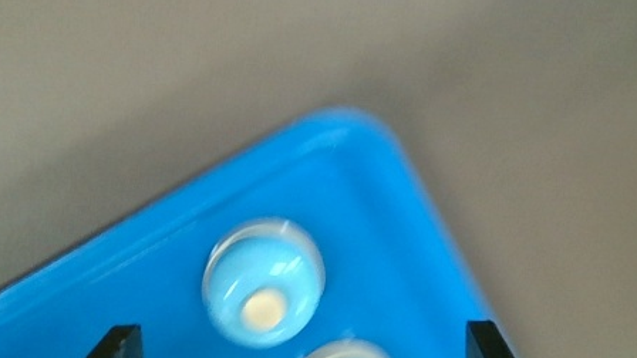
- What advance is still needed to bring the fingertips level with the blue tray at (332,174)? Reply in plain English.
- The blue tray lies ahead of the gripper tips, along the gripper axis, by 5.7 inches.
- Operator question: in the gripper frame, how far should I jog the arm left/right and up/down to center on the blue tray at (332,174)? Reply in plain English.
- To center the blue tray at (332,174) on the tool axis, the gripper moves 0.3 inches right and 0.8 inches up.
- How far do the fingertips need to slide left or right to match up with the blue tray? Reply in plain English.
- The left/right displacement of the blue tray relative to the tool tip is 0.3 inches right.
